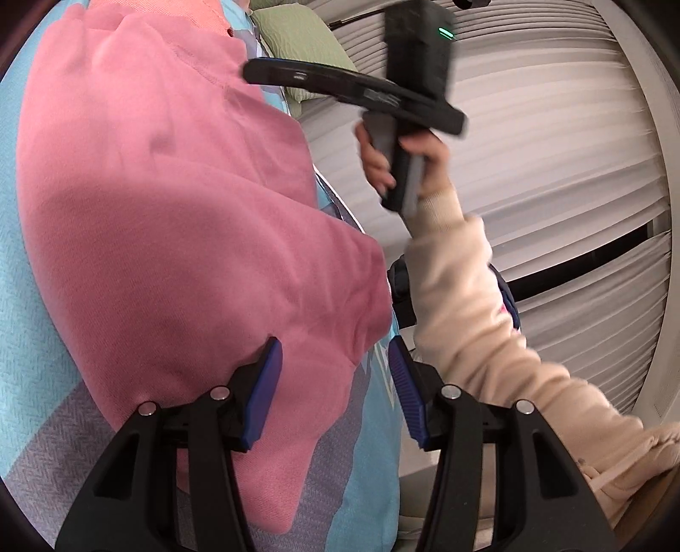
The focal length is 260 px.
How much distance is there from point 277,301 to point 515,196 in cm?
125.4

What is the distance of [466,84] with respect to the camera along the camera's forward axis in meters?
0.801

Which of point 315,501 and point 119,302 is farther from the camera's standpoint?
point 315,501

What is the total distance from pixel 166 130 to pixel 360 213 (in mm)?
1157

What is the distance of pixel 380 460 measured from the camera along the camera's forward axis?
0.191 m

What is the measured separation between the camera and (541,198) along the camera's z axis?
92.4 centimetres

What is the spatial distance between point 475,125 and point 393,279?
793mm

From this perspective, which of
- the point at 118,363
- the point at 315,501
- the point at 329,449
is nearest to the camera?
the point at 118,363

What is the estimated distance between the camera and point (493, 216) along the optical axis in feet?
3.406

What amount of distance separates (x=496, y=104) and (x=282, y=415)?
4.249 ft

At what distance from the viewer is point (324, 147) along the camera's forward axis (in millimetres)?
1111

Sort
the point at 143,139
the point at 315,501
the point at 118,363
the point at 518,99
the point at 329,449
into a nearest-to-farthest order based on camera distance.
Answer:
the point at 118,363
the point at 143,139
the point at 315,501
the point at 329,449
the point at 518,99

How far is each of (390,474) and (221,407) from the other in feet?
0.715

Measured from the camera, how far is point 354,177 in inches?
44.77

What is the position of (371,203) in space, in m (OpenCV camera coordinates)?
(0.162, -0.339, 1.171)

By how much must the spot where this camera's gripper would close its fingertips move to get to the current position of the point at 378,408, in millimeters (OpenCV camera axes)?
(40, 90, 96)

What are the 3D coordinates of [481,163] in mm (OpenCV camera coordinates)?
(640, -503, 952)

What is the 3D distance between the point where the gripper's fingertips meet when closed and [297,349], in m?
0.025

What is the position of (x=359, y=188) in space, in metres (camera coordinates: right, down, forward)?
(0.107, -0.408, 1.155)

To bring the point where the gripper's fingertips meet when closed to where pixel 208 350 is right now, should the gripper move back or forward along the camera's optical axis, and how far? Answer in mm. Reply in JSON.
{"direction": "back", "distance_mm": 39}

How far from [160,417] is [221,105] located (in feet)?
0.619

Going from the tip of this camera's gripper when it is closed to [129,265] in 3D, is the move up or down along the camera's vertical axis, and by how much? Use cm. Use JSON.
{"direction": "up", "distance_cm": 3.9}

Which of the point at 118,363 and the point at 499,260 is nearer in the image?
the point at 118,363

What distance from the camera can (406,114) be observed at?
0.513ft

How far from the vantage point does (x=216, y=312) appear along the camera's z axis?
0.098 meters

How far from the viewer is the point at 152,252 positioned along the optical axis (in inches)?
2.92

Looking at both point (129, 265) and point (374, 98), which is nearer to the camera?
point (129, 265)
